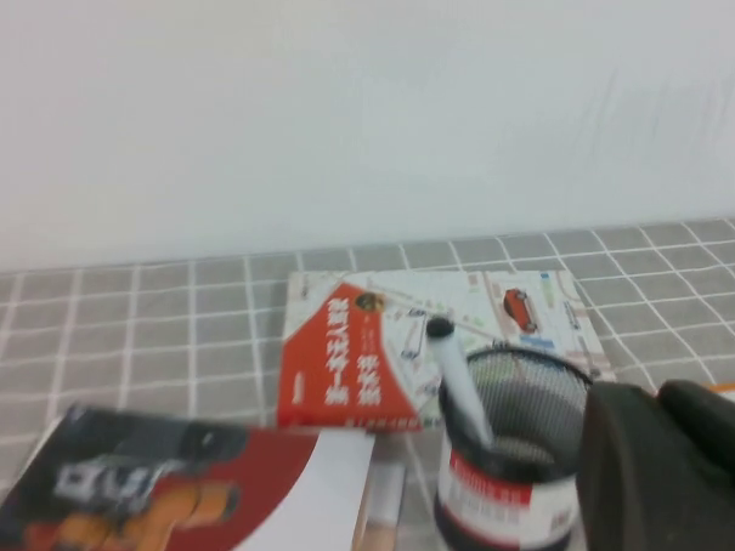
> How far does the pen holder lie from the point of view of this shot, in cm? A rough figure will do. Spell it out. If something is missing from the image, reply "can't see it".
thirty-nine centimetres
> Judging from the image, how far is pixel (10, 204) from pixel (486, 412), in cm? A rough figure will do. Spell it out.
forty-five centimetres
